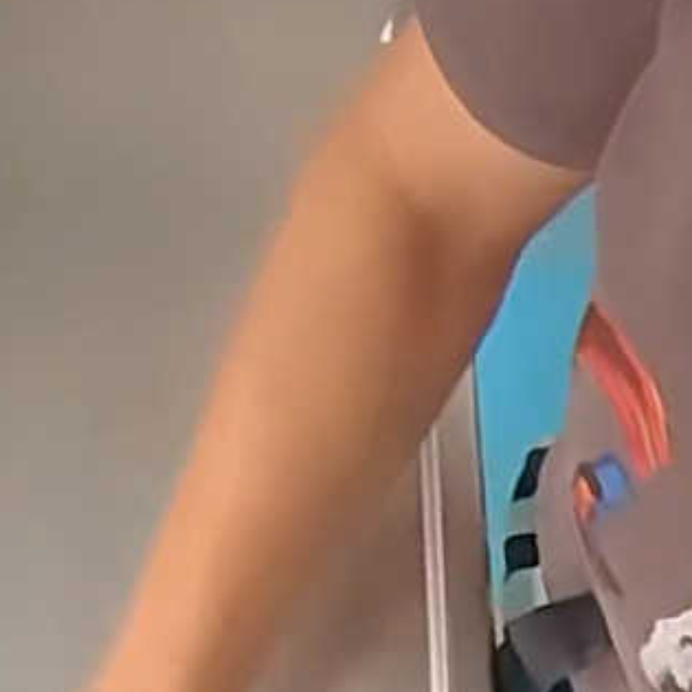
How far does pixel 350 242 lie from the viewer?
389mm

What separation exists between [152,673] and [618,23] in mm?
225

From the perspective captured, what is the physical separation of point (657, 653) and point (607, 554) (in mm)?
21

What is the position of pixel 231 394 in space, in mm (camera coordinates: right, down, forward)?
(-34, 14, 385)

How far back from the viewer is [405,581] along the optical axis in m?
0.73

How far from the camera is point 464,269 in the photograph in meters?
0.41

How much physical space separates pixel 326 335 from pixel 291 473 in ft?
0.14

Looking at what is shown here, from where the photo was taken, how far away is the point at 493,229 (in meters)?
0.40

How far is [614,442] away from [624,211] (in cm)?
4.6

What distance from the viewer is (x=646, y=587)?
0.26m

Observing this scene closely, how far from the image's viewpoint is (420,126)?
1.271 ft

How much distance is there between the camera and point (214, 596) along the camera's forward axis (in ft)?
1.26

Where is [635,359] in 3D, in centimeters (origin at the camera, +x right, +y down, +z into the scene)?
(5.5, 0.2, 24.3)

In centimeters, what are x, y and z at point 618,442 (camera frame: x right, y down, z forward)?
(5.3, 1.8, 25.4)

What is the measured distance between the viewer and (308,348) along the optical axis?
0.39m

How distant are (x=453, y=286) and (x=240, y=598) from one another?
0.378 feet

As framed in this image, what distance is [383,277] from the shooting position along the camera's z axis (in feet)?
1.29
